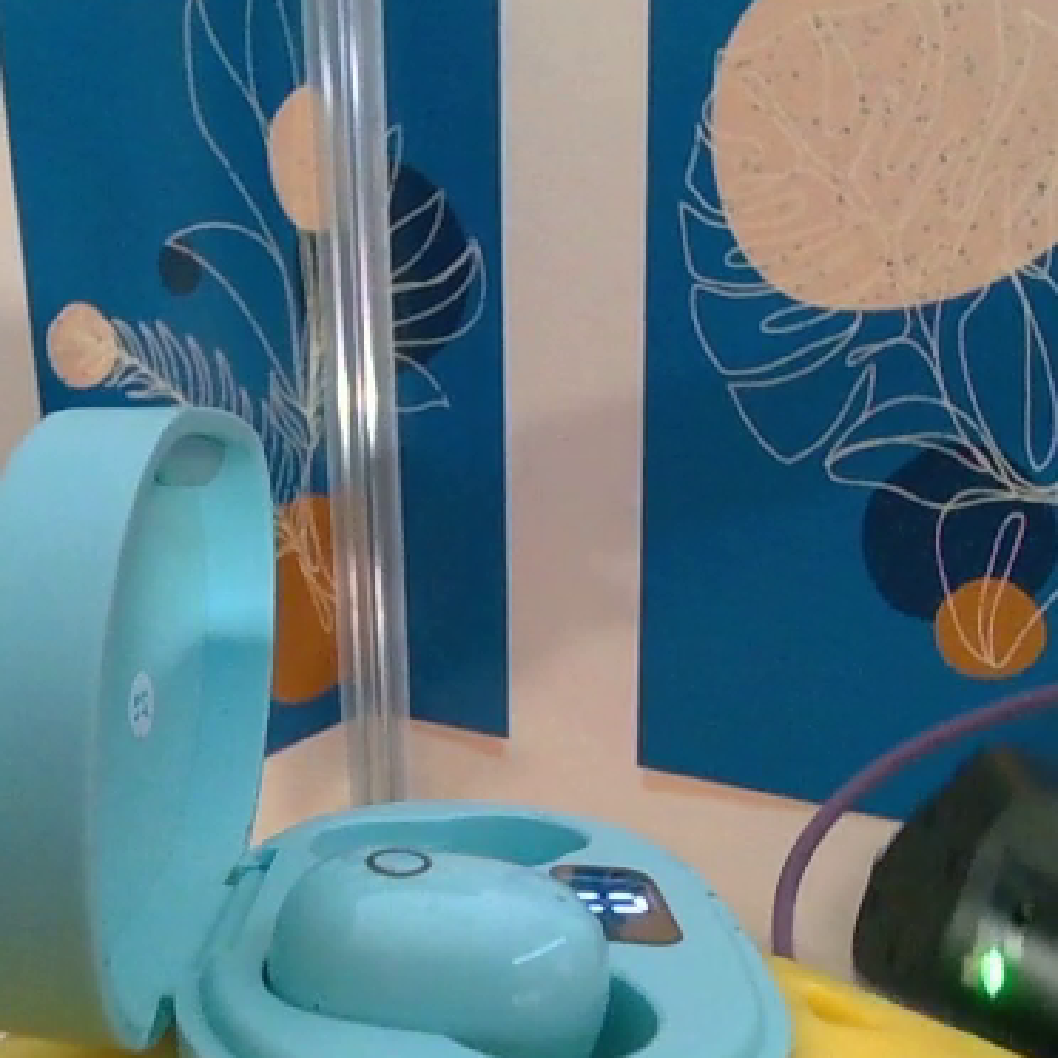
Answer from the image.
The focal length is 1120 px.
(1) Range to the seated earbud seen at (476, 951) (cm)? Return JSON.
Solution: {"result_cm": 6.5}
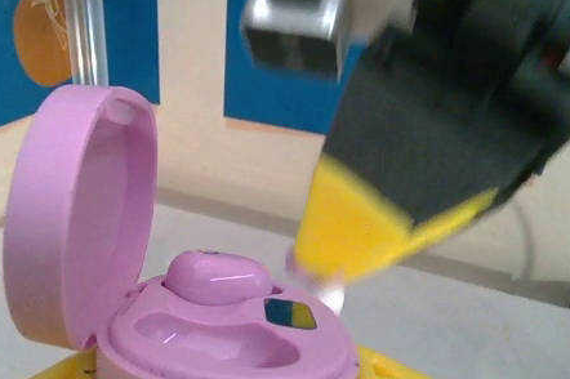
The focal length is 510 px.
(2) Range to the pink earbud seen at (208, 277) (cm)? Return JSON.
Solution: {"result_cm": 8.7}
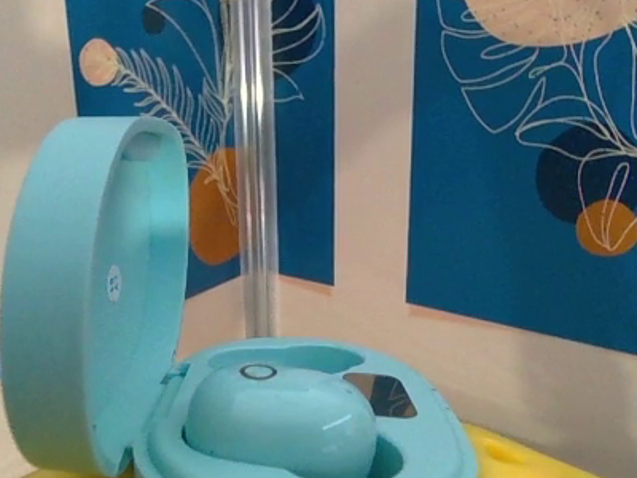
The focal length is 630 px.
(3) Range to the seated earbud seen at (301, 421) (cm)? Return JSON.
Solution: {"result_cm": 6.5}
